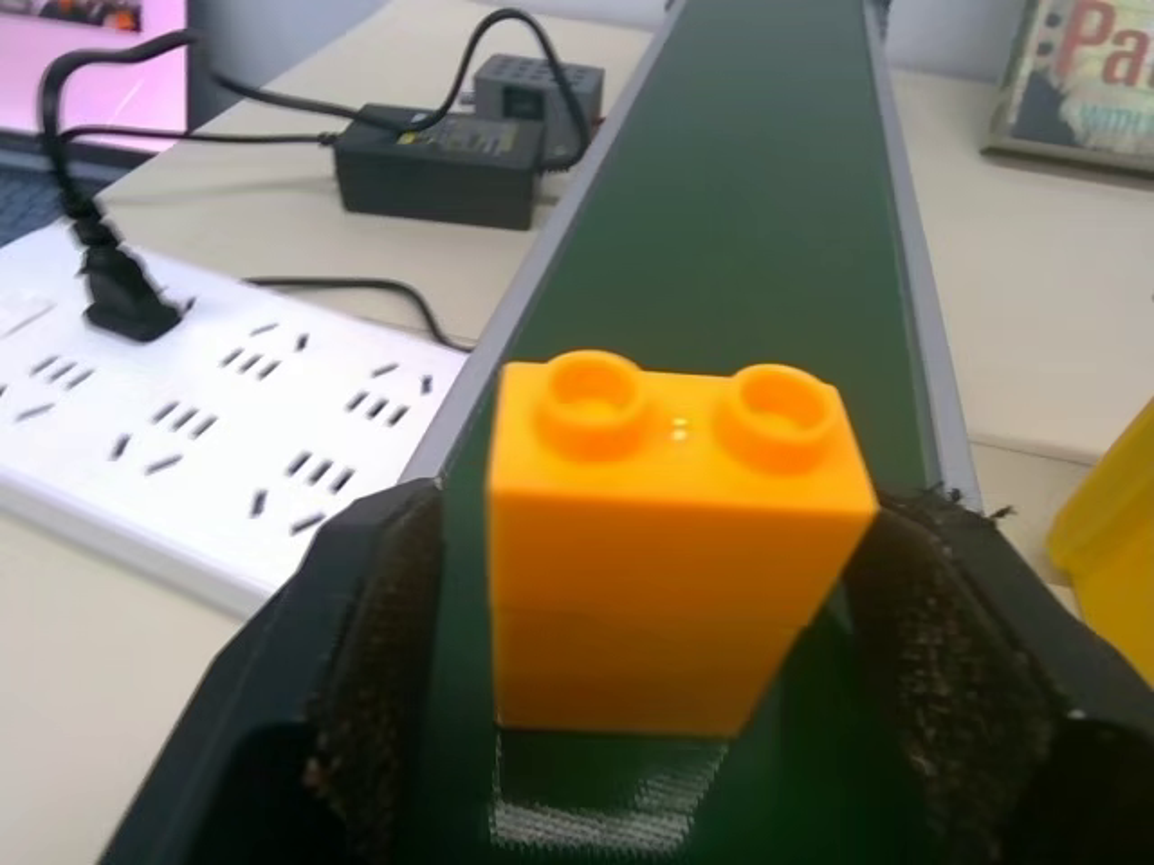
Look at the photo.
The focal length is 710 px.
The orange-yellow block lies at a distance from the white power strip of about 14.2cm.
Relative to the camera, the orange-yellow block sits at a depth of 7.0cm.
To fit around the orange-yellow block, the fingers should spread 3.6cm.
